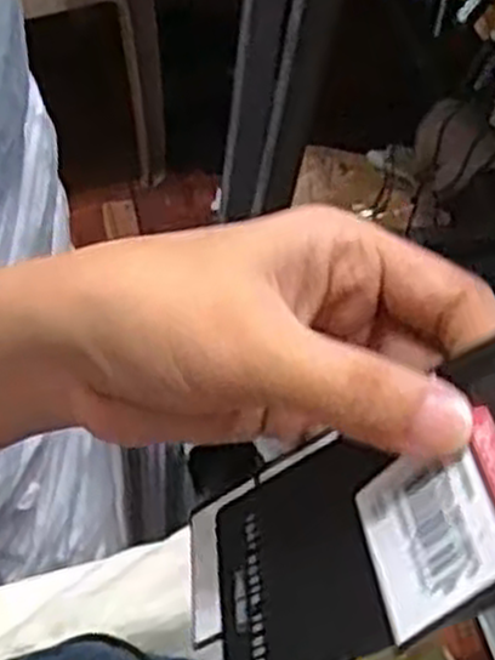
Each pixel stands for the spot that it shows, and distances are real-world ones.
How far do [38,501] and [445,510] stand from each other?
0.531 metres

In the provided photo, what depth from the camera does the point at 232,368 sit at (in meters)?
0.210

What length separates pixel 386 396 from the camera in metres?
0.209

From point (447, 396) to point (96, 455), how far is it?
26.10 inches

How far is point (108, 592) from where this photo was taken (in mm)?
484

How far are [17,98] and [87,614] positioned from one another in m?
0.268

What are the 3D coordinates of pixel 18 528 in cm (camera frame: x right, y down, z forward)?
(-15.8, 13.4, 68.4)

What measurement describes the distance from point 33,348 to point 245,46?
493mm

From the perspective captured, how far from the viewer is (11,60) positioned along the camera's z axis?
0.509m

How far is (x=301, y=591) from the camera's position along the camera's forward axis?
24.4 centimetres

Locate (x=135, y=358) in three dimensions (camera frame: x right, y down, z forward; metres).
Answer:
(-0.025, 0.006, 0.220)

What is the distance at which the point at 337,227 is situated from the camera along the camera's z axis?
0.229m

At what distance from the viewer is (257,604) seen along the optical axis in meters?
0.254

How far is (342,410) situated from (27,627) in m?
0.320

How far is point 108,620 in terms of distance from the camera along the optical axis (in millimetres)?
465

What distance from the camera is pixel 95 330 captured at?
0.224 meters

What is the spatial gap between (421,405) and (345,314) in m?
0.032

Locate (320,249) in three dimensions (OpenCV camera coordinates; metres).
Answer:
(0.017, -0.019, 0.227)
